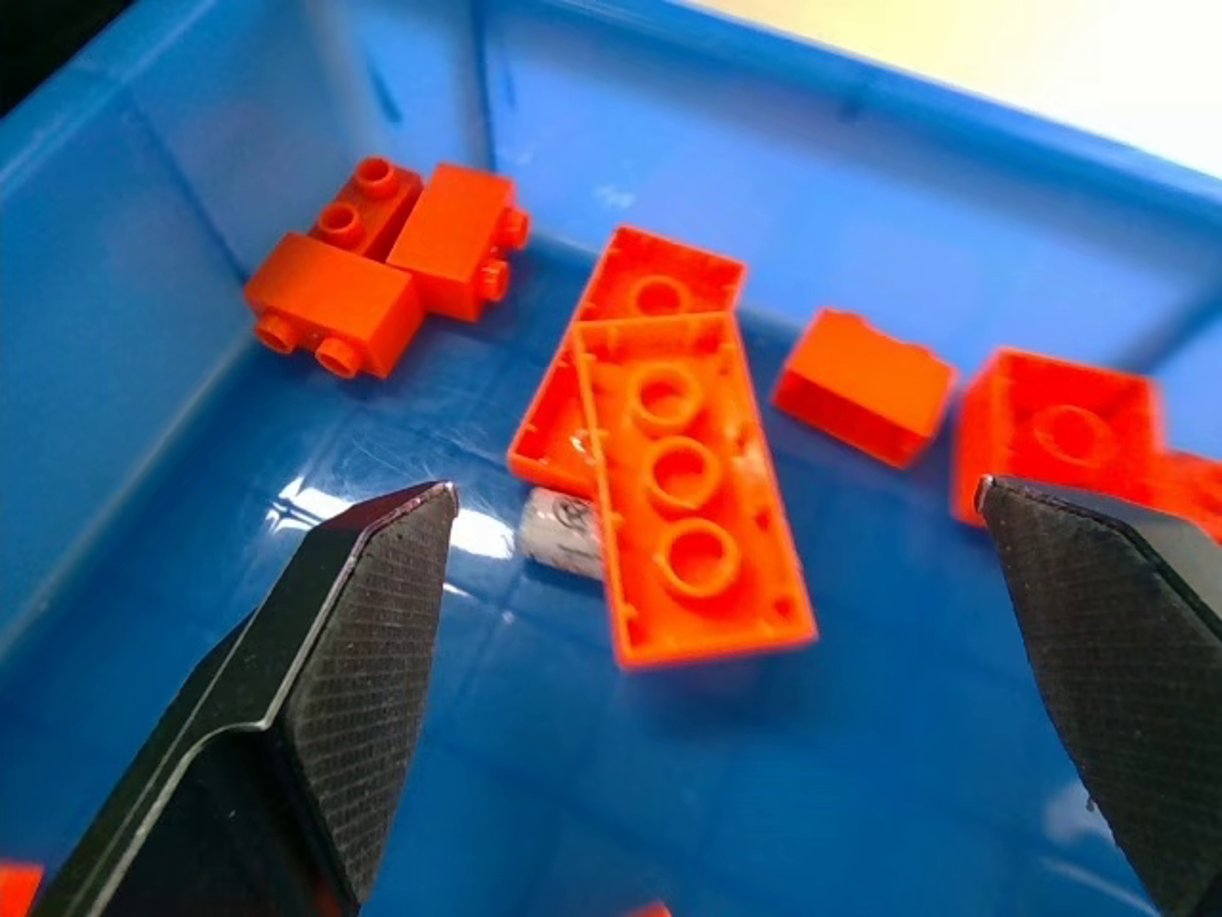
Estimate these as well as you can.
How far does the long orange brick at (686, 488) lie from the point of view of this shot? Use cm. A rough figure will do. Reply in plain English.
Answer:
The long orange brick at (686, 488) has a depth from the camera of 13 cm.
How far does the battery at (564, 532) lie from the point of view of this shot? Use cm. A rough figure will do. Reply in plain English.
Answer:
The battery at (564, 532) has a depth from the camera of 14 cm.
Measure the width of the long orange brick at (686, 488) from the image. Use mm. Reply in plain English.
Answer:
The breadth of the long orange brick at (686, 488) is about 30 mm.
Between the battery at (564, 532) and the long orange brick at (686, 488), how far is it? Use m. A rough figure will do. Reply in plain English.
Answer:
As the crow flies, the long orange brick at (686, 488) to the battery at (564, 532) is 0.03 m.
